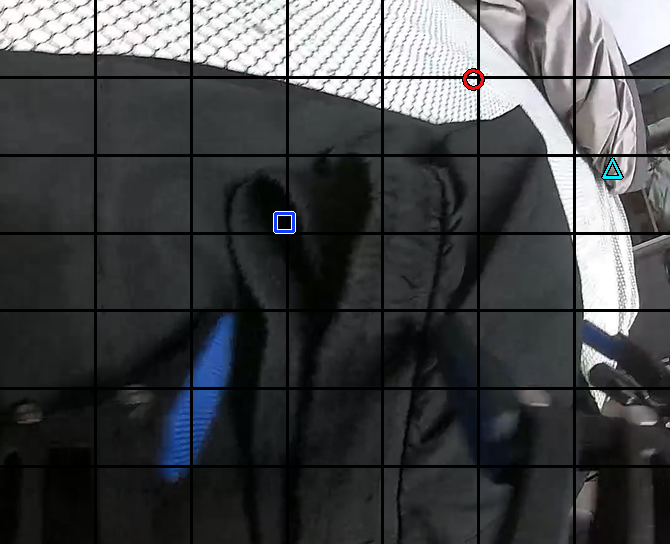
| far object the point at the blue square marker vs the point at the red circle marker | The point at the red circle marker. |
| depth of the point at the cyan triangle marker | 70 cm. |
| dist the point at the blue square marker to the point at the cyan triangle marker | 86 cm. |
